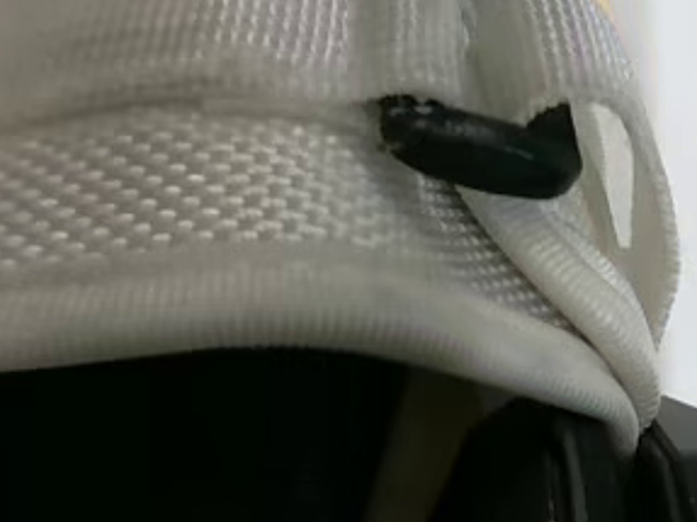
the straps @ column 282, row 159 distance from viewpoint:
7.1 cm
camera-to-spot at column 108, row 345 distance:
6.6 cm
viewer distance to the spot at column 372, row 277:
6.6 cm
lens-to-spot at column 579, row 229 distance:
7.7 cm
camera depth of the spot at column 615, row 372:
7.5 cm
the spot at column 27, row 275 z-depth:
6.9 cm
